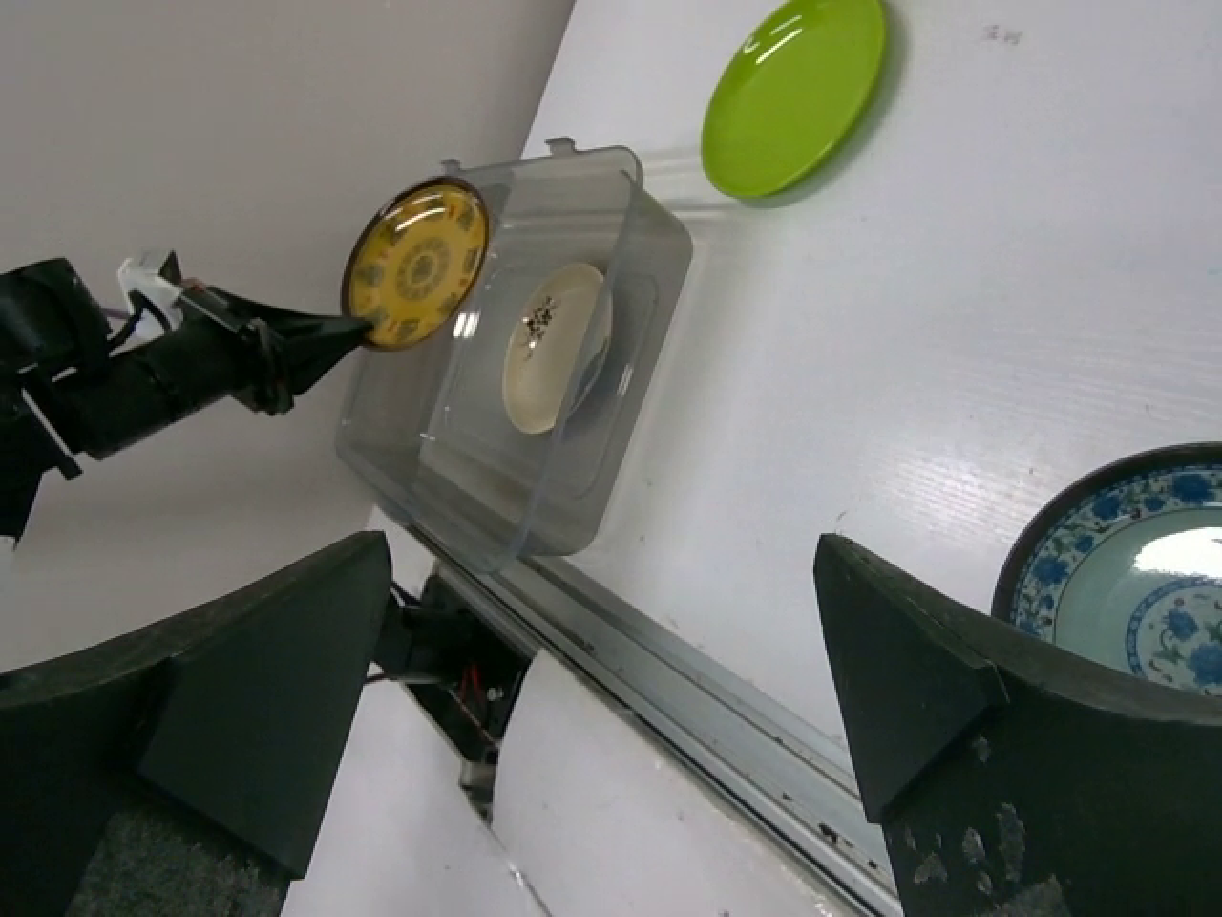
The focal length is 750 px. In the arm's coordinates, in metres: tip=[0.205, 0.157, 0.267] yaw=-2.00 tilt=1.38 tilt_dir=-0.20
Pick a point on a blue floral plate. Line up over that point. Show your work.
Blue floral plate: pixel (1114, 574)
Going straight down, the gripper lands at: (1090, 661)
Gap right in the image ≈ 0.016 m
Gap up in the image ≈ 0.033 m
Image right, in the arm's axes = (cos(yaw), sin(yaw)) = (cos(-2.00), sin(-2.00)) = (-0.416, -0.909)
Image up, in the arm's axes = (-sin(yaw), cos(yaw)) = (0.909, -0.416)
Move = gap right · image right + gap up · image up = 0.016 · (-0.416, -0.909) + 0.033 · (0.909, -0.416) = (0.023, -0.028) m
Target = tip + move = (0.205, 0.157) + (0.023, -0.028) = (0.228, 0.129) m
Length of the move = √(0.023² + (-0.028)²) = 0.036 m
Lined up before the move (within 0.02 m)? 0.036 ≥ 0.02, so no
